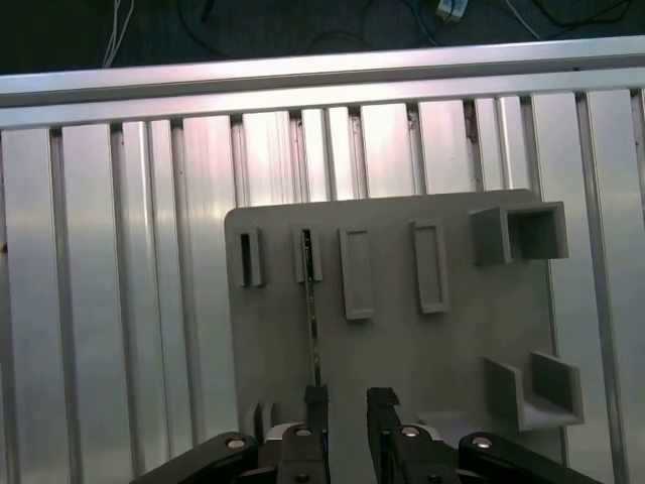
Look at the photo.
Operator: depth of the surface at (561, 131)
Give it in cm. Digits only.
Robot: 27.3
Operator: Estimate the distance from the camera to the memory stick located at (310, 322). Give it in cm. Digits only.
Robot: 24.9
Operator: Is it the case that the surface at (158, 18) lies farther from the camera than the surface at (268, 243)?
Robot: Yes
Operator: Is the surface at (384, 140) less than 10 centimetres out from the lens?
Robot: No
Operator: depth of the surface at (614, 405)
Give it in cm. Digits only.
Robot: 26.7
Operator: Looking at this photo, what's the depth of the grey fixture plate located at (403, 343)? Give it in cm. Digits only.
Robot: 25.6
